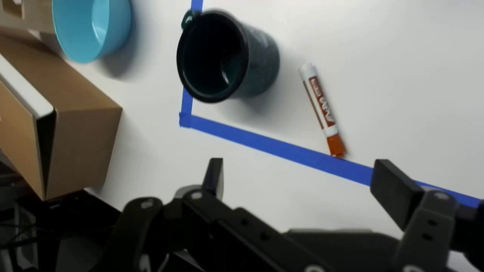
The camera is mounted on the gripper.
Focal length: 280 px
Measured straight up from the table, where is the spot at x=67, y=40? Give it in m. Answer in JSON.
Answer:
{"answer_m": 0.054}
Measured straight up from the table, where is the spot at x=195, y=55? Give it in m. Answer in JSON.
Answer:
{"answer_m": 0.074}
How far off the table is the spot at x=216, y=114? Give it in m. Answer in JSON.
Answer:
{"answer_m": 0.000}
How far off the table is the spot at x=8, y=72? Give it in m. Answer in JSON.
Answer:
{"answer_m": 0.134}
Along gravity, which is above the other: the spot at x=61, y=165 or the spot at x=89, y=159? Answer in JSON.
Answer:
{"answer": "spot at x=61, y=165"}
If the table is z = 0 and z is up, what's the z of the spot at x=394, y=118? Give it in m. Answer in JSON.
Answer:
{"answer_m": 0.000}
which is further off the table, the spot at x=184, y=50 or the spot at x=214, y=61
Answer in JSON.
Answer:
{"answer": "spot at x=184, y=50"}
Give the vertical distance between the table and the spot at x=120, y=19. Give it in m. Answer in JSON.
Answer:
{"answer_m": 0.034}
